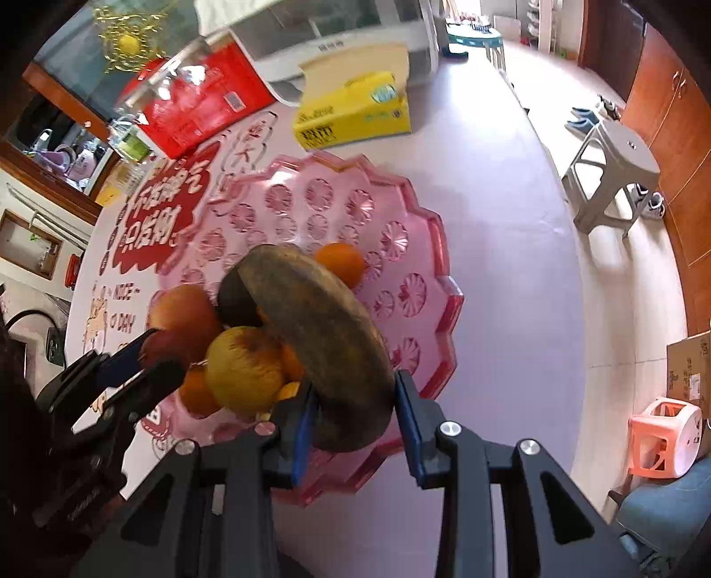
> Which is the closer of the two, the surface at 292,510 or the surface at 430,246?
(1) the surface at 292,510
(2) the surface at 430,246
2
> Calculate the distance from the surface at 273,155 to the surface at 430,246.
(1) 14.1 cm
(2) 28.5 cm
2
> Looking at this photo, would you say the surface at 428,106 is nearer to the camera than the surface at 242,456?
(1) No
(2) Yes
1
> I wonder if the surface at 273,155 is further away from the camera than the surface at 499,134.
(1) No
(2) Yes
2
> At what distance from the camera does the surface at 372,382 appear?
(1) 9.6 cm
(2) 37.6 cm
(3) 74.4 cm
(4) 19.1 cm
1
